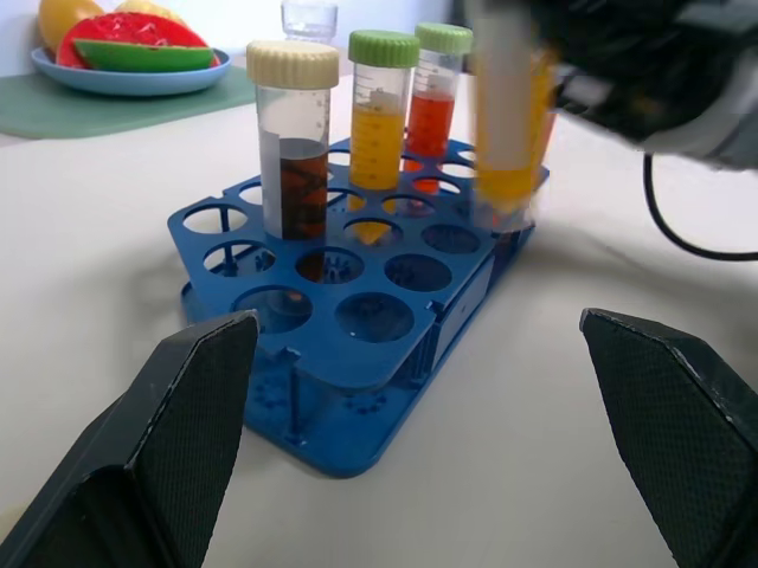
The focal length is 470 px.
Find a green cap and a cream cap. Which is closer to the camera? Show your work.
Green cap: at (372, 47), depth ≈ 22.0 cm
Cream cap: at (303, 65), depth ≈ 16.8 cm
Compare the depths: 16.8 < 22.0
Answer: cream cap
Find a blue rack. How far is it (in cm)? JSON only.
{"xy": [353, 343], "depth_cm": 15.4}
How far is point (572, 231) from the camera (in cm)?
33.2
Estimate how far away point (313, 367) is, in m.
0.14
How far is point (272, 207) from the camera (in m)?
0.20
